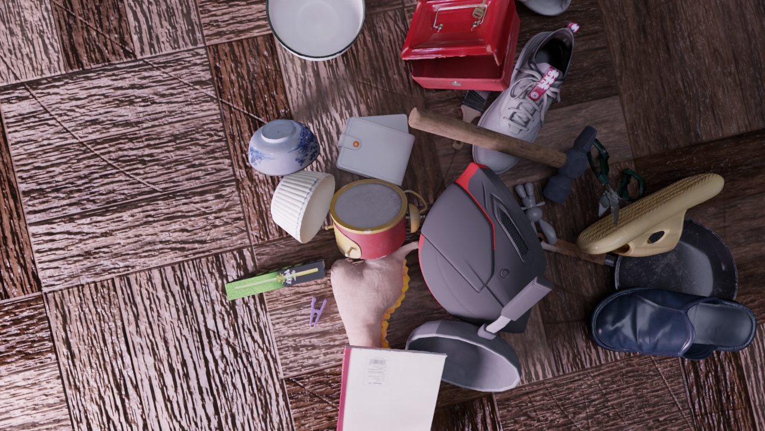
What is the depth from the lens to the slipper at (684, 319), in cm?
86.4
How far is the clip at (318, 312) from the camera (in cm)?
89.5
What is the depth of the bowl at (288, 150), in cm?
84.4
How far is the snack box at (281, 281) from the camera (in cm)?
85.6
